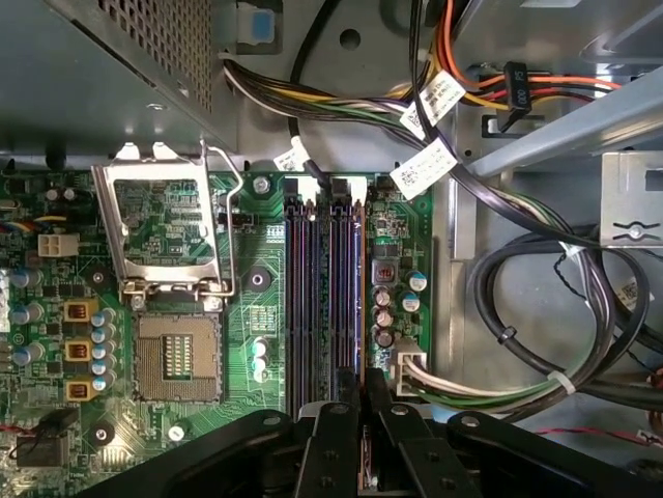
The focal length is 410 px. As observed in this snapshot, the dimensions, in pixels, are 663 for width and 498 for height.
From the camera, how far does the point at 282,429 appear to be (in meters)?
0.100

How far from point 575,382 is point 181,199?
0.174m

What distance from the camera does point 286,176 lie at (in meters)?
0.186

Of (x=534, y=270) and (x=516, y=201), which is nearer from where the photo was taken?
(x=516, y=201)

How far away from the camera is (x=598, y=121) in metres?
0.090

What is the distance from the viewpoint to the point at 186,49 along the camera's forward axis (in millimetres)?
128

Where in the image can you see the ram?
(365, 461)

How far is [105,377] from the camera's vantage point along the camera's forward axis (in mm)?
187

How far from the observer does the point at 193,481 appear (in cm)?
8.1

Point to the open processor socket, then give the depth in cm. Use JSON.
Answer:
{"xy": [177, 358], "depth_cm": 19.1}

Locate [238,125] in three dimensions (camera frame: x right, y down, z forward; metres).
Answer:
(-0.045, -0.061, 0.196)

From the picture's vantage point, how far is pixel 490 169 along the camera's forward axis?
0.153m

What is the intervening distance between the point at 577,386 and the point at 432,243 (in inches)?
3.21

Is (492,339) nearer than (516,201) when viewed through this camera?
No

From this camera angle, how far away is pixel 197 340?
0.190 m

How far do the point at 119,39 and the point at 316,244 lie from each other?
11.3 cm

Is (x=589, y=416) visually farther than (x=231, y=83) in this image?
Yes

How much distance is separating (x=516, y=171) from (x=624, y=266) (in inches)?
2.61

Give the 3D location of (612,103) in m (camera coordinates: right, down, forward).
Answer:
(0.059, -0.031, 0.085)
